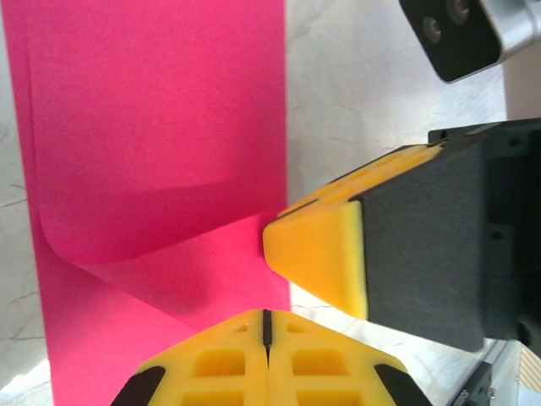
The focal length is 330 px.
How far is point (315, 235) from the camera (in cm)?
9.8
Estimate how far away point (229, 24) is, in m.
0.12
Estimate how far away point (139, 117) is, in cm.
10.6
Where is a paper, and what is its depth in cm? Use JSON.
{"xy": [150, 103], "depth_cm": 10.8}
